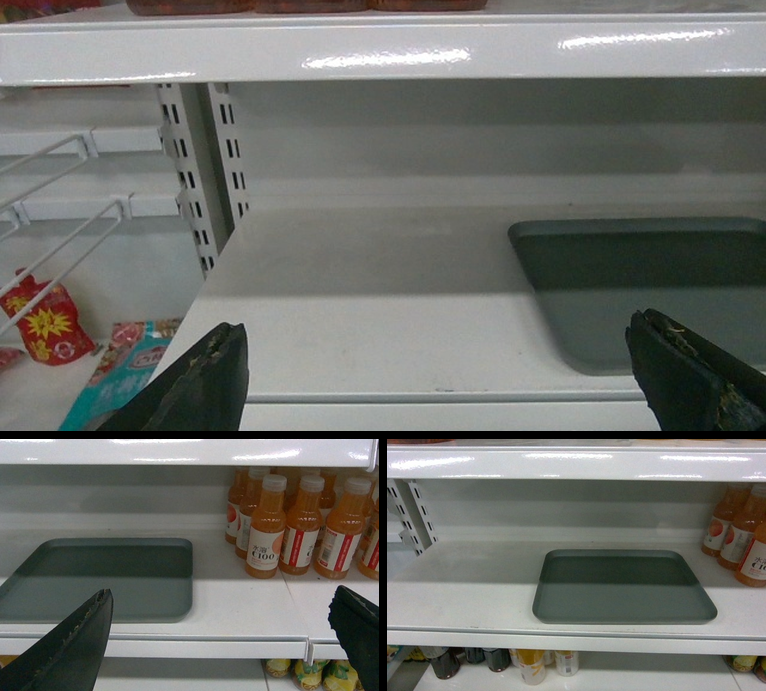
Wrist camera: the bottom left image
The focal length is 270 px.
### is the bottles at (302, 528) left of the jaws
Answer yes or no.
no

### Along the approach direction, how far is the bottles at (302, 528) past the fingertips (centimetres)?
35.3

